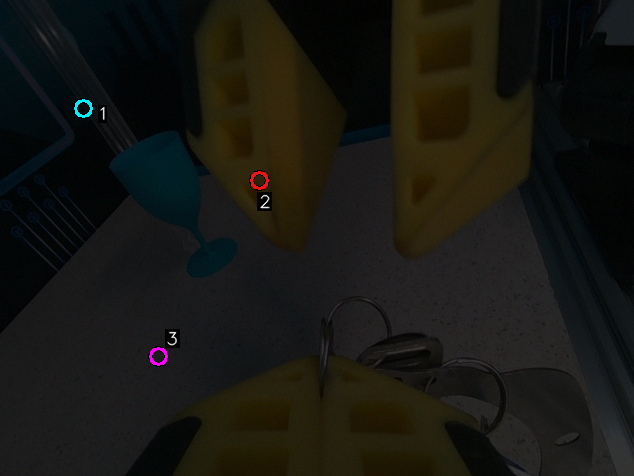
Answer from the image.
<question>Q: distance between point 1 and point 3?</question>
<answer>567 mm</answer>
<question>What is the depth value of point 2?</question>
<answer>93 mm</answer>
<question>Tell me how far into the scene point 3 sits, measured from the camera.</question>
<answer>411 mm</answer>
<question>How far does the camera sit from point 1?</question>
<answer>733 mm</answer>
